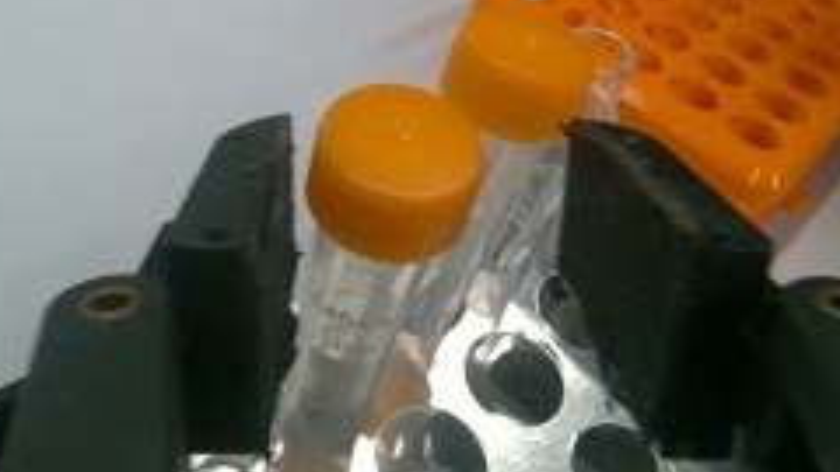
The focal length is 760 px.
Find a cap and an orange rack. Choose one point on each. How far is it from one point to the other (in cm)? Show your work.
Cap: at (397, 169), depth ≈ 8.5 cm
Orange rack: at (768, 47), depth ≈ 27.9 cm
Difference in the image plane ≈ 15.5 cm
Depth difference = 27.9 - 8.5 = 19.4 cm
Straight-line distance = √(difference in the image plane² + depth difference²) = √(15.5² + 19.4²) = 24.8 cm
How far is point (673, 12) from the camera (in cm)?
28.5
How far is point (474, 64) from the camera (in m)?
0.107
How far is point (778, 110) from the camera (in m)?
0.262
